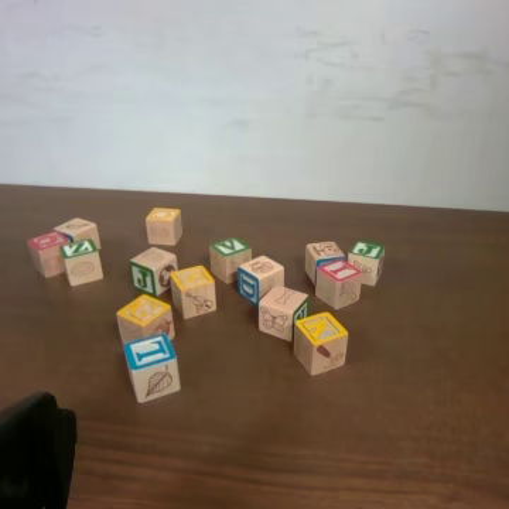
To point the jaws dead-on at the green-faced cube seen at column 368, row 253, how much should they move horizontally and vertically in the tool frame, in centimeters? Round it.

7 to the right / 11 down

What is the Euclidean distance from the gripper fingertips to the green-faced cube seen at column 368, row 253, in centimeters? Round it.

35

